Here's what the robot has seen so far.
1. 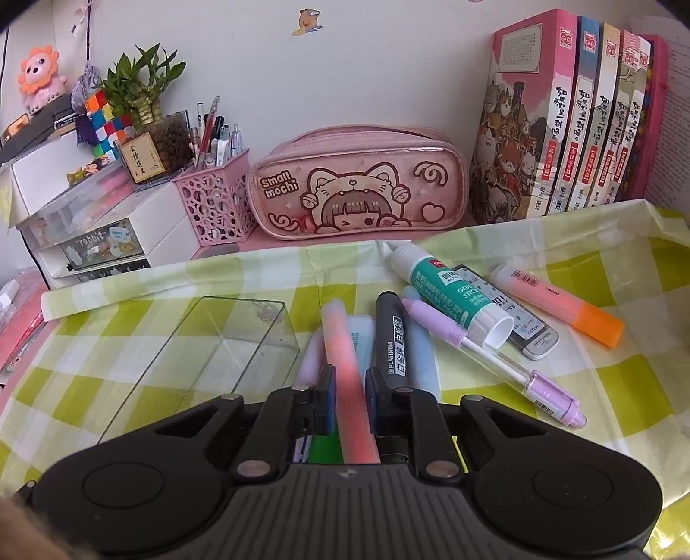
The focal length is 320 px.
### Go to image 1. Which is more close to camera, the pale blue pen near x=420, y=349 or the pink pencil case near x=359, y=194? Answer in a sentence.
Measured from the camera, the closer of the pale blue pen near x=420, y=349 and the pink pencil case near x=359, y=194 is the pale blue pen.

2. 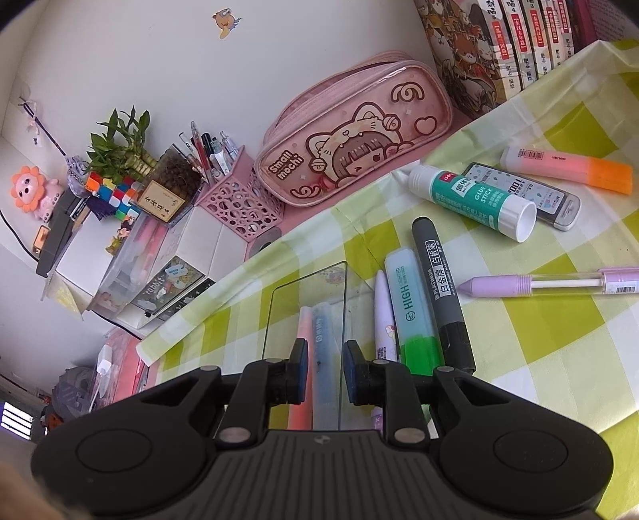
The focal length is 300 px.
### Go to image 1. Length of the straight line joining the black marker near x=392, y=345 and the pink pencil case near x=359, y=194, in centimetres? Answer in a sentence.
Measured point to point, the black marker near x=392, y=345 and the pink pencil case near x=359, y=194 are 16.9 cm apart.

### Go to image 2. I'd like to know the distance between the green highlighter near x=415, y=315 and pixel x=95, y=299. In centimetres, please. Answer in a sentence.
The distance from the green highlighter near x=415, y=315 to pixel x=95, y=299 is 40.7 cm.

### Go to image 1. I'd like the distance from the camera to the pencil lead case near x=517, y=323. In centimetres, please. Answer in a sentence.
The distance from the camera to the pencil lead case near x=517, y=323 is 20.5 cm.

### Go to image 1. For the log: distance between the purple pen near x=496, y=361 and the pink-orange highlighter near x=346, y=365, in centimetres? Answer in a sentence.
The pink-orange highlighter near x=346, y=365 lies at a distance from the purple pen near x=496, y=361 of about 9.2 cm.

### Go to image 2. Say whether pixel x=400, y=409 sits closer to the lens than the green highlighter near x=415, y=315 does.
yes

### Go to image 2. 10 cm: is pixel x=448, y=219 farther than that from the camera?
yes

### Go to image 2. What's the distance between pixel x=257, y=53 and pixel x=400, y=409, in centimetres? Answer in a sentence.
The direct distance between pixel x=257, y=53 and pixel x=400, y=409 works out to 37.6 cm.

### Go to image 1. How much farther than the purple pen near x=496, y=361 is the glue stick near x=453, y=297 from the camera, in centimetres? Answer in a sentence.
Measured from the camera, the glue stick near x=453, y=297 sits behind the purple pen near x=496, y=361 by 3.5 cm.

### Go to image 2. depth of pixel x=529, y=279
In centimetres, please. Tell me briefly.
The camera is separated from pixel x=529, y=279 by 15.0 cm.

